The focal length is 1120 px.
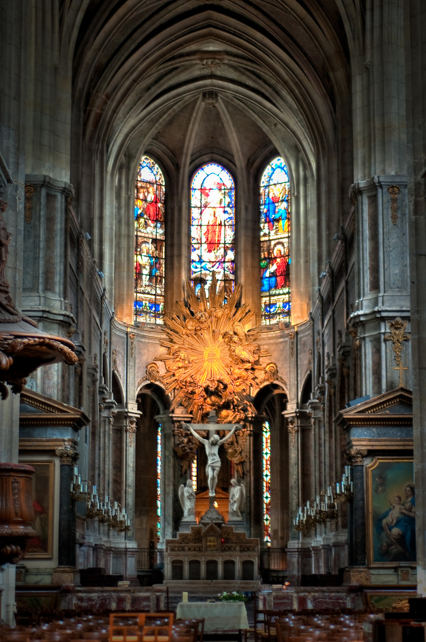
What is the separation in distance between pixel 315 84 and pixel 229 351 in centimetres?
946

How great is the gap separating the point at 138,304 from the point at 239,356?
427cm

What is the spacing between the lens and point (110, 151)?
1416 inches

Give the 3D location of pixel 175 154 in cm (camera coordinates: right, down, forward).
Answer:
(-138, -611, 4134)

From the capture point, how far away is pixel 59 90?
87.9 ft

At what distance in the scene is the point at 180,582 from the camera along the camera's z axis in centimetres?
2928

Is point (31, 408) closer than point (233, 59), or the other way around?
point (31, 408)

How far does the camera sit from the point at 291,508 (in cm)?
3662

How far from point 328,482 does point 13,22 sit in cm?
1588

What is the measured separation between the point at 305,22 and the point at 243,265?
431 inches

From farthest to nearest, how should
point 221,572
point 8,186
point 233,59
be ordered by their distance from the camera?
point 233,59 → point 221,572 → point 8,186

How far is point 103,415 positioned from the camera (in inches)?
1313

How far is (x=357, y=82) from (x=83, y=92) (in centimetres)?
814

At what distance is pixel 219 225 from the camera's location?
41.4 m

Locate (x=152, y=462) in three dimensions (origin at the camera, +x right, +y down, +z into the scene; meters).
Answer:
(-2.15, 5.07, 40.22)

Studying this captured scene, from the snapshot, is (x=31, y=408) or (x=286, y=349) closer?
(x=31, y=408)

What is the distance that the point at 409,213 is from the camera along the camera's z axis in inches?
695

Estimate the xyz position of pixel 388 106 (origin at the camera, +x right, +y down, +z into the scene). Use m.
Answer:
(3.90, -4.75, 24.92)

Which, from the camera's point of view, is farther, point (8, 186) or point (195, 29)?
point (195, 29)

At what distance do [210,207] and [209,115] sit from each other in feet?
10.9

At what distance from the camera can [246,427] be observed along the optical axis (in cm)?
3847

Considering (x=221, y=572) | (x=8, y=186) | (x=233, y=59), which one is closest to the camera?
(x=8, y=186)

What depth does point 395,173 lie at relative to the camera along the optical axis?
80.3ft
